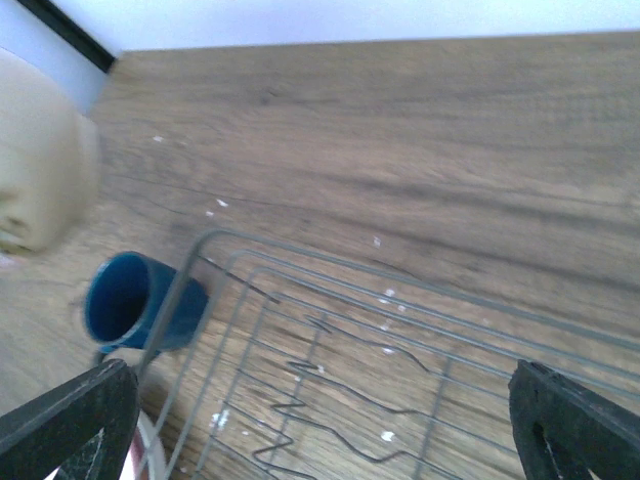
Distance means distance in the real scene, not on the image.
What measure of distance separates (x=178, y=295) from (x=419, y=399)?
8.03 inches

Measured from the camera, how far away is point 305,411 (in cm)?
34.5

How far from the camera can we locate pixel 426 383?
1.029 ft

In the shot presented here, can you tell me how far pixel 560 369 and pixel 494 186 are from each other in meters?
0.155

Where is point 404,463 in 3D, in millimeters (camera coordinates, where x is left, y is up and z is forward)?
(-64, -169, 300)

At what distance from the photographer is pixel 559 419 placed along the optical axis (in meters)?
0.075

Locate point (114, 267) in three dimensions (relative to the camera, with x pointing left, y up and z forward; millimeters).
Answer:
(206, -28, 395)

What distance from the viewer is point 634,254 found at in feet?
0.944

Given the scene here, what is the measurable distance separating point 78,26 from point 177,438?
27.37 inches

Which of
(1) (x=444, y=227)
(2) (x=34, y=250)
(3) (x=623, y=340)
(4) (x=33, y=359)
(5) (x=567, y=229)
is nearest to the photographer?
(2) (x=34, y=250)

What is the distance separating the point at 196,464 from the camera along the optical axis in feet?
1.210

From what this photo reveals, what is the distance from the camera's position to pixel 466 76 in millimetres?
400

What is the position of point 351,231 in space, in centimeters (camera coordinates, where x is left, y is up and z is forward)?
(-3.1, 0.8, 39.0)

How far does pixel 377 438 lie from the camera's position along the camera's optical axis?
31.4cm

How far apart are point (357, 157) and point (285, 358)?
21.5 cm

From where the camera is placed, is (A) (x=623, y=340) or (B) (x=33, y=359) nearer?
(A) (x=623, y=340)

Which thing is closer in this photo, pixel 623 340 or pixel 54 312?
pixel 623 340

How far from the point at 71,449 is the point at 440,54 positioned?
0.456m

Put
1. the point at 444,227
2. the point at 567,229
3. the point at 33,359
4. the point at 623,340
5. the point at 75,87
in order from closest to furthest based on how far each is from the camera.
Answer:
the point at 623,340 → the point at 567,229 → the point at 444,227 → the point at 33,359 → the point at 75,87

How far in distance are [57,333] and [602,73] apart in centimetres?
66.5

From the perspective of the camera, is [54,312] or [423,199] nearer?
[423,199]

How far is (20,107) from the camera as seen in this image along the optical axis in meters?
0.167

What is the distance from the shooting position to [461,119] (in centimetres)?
38.5
